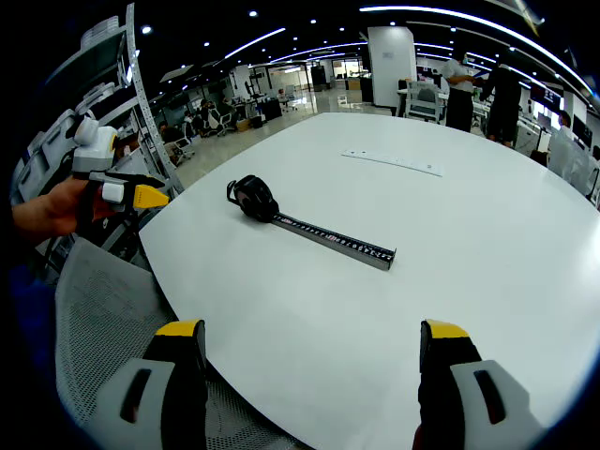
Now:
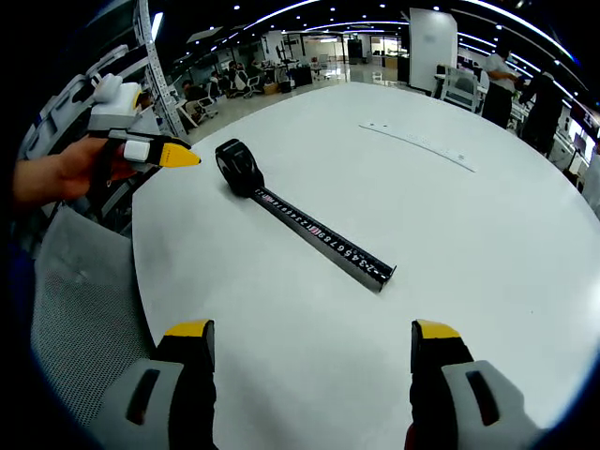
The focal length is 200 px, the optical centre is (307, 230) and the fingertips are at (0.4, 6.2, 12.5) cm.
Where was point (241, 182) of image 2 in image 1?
[259, 210]
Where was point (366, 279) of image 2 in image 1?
[376, 263]
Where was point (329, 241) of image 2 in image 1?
[344, 243]
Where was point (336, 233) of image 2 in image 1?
[348, 237]
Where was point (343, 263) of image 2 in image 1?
[357, 256]
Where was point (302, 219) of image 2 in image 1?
[319, 232]
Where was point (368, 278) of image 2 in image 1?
[378, 262]
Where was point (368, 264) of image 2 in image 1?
[377, 252]
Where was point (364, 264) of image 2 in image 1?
[373, 253]
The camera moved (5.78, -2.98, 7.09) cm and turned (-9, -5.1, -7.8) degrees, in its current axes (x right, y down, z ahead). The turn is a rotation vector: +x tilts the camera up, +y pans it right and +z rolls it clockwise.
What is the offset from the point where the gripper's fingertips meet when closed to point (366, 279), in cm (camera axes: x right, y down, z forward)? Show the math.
Same point in image 1: (376, 263)
Lens distortion: small
With the camera's turn undone = (376, 263) rotated by (9, 5.1, 7.8) degrees = (392, 242)
Parallax in y = 242 - 279 = -37 px
Pixels from centre = 242 - 230 = 12 px
Depth = (focal length · move down - pixels from centre · move ahead) / parallax = (200 · (-2.98) - 12 · 7.09) / (-37) = (-596 - 85.08) / (-37) = -681.08 / (-37) = 18.4 cm
Right of the camera ≈ 5.7 cm
Down from the camera ≈ 4.8 cm
From the fingertips = (right, down, depth) - fingertips = (5.7, 4.8, 18.4) - (0.4, 6.2, 12.5) = (5.3, -1.4, 5.9) cm
Between the fingers? no
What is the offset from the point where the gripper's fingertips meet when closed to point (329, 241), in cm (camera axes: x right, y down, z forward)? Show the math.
Same point in image 1: (344, 243)
Lens distortion: small
With the camera's turn undone = (344, 243) rotated by (9, 5.1, 7.8) degrees = (363, 218)
Parallax in x = 363 - 329 = 34 px
Pixels from centre = 363 - 307 = 56 px
Depth = (focal length · move right - pixels from centre · move ahead) / parallax = (200 · 5.78 - 56 · 7.09) / 34 = (1156 - 397.04) / 34 = 758.96 / 34 = 22.3 cm
Right of the camera = (x - centre x) · depth / focal length = (329 - 307) · 22.3 / 200 = 2.5 cm
Down from the camera = (y - centre y) · depth / focal length = (241 - 230) · 22.3 / 200 = 1.2 cm
From the fingertips = (right, down, depth) - fingertips = (2.5, 1.2, 22.3) - (0.4, 6.2, 12.5) = (2.1, -5.0, 9.8) cm
Between the fingers? no
